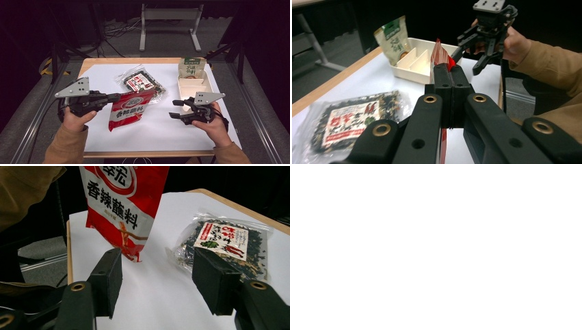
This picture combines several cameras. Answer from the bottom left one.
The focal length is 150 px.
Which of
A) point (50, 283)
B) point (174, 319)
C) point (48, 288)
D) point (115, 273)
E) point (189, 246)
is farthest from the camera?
point (50, 283)

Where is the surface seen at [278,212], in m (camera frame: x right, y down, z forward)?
(1.318, -0.349, 1.462)

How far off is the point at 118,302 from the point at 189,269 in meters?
0.140

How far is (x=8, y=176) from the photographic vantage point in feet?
0.871

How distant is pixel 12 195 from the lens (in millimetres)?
284

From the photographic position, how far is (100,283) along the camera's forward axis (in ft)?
0.229

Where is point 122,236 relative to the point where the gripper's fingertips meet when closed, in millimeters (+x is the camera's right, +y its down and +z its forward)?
(-41, -23, 98)

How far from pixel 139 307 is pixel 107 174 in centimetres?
20.4

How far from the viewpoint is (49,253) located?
1353mm

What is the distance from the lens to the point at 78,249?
14.54 inches

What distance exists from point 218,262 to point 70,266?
0.338 m

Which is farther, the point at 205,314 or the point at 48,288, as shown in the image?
the point at 48,288

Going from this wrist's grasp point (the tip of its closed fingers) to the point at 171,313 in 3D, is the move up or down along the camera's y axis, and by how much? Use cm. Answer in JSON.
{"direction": "down", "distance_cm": 9.7}

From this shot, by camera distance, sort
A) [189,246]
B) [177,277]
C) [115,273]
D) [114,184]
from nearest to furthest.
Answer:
[115,273], [114,184], [177,277], [189,246]

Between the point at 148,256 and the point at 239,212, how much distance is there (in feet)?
1.113

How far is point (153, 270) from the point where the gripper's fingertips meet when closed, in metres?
0.197

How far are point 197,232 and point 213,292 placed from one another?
0.305 meters

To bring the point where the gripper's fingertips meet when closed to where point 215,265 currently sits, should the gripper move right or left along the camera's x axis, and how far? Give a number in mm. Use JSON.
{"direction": "right", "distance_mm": 27}

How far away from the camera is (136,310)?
0.243 meters

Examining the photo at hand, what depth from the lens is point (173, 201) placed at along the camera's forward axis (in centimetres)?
54.9

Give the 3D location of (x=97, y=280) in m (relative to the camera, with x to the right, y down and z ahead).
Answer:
(-0.022, 0.016, 0.070)

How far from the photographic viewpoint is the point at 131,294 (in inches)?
10.47

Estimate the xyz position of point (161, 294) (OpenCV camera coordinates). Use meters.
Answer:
(0.030, 0.083, 0.262)

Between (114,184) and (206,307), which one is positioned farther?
(206,307)

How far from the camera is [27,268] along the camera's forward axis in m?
1.233

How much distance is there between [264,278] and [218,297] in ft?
0.814

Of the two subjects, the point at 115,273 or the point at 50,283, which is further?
the point at 50,283
